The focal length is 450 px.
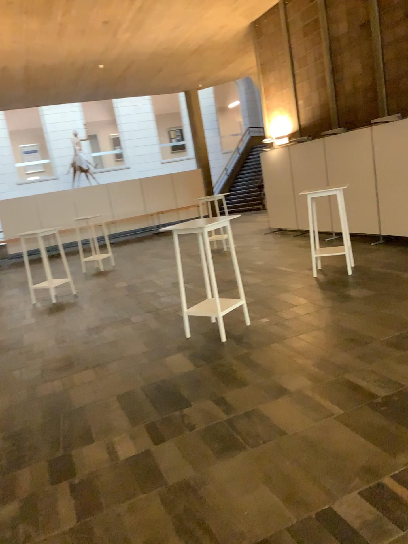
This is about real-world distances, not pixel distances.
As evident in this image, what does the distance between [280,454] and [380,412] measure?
0.71m

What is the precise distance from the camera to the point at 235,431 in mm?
2855

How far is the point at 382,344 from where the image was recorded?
374 cm

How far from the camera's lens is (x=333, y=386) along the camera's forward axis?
10.5 ft

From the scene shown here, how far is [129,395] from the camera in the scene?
360cm

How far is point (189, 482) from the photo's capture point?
2453 mm

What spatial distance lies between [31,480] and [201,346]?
202cm

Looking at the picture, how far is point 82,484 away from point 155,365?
5.17ft

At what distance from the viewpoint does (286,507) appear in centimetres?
215

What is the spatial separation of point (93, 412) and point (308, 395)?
160 cm

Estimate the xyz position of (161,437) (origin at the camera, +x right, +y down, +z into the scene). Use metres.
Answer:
(-0.27, 1.11, 2.92)

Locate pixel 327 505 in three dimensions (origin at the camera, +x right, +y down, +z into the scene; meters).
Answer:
(0.58, 1.13, 2.12)

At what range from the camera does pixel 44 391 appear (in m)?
3.95

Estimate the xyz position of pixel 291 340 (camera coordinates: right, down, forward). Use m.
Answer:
(0.81, 0.68, 4.16)

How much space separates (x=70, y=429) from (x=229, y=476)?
1.35 m

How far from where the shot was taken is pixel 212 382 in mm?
3590

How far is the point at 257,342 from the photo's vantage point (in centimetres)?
424
